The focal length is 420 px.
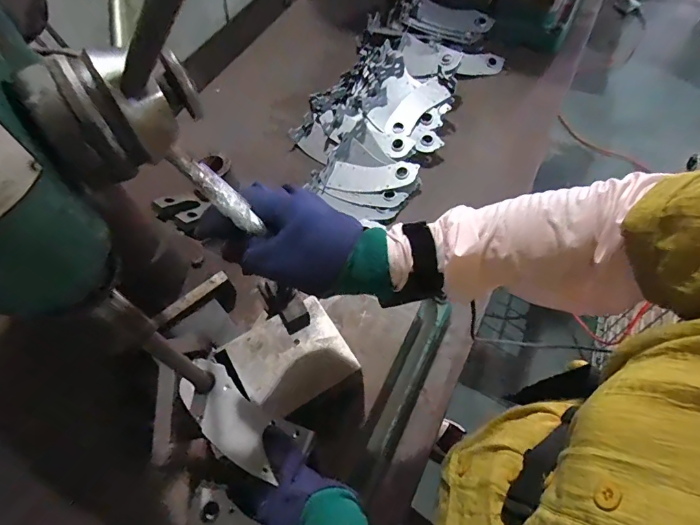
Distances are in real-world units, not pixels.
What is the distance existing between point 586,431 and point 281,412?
32.2 centimetres

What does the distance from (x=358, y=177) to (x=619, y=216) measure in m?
0.563

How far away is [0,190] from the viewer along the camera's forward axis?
7.56 inches

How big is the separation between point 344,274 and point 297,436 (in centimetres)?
21.2

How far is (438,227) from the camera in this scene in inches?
14.09

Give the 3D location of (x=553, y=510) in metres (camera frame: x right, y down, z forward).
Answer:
(0.116, 0.142, 0.236)

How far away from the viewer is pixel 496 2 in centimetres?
100.7

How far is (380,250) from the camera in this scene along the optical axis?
35.1 cm

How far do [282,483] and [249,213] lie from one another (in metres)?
0.255

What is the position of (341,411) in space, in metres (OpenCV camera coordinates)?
(-0.010, 0.185, 0.517)

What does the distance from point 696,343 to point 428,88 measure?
30.54 inches

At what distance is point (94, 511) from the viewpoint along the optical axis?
1.851ft

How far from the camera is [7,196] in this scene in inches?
7.73

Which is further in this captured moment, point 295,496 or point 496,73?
point 496,73

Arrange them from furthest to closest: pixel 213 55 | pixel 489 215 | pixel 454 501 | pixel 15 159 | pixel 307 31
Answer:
pixel 213 55 → pixel 307 31 → pixel 454 501 → pixel 489 215 → pixel 15 159

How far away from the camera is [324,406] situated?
1.667 feet

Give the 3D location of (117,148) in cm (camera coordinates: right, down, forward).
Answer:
(-13.1, -6.4, 24.0)

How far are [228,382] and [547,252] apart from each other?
1.205 ft

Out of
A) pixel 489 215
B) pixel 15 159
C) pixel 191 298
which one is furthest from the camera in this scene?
pixel 191 298

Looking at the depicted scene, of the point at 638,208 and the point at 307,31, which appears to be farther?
the point at 307,31

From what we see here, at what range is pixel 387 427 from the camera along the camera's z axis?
0.545 m

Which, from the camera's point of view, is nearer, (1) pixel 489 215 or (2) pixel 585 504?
(2) pixel 585 504

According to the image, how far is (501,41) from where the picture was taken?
110.1 centimetres
